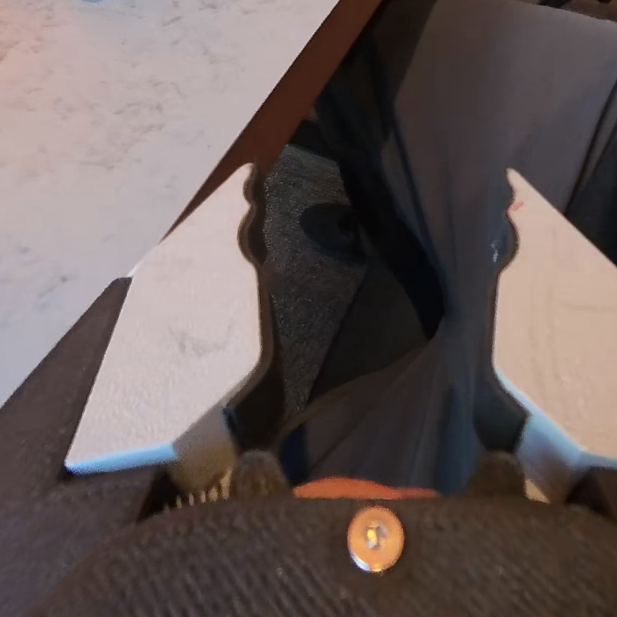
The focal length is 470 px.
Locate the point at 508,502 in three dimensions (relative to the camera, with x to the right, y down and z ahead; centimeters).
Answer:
(2.3, 2.1, 5.6)

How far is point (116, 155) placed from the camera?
167mm

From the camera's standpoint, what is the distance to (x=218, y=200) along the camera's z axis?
11.4cm

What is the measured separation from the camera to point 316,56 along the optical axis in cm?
18.7

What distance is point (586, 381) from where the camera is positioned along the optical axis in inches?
2.71

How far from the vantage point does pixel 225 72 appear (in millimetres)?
176

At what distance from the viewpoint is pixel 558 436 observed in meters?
0.06

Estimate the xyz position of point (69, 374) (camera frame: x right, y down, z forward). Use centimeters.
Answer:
(-3.5, 0.8, 8.2)

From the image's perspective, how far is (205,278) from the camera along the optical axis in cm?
9.4

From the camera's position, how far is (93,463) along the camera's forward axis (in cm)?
7.1

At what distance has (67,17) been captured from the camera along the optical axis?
19.7 centimetres
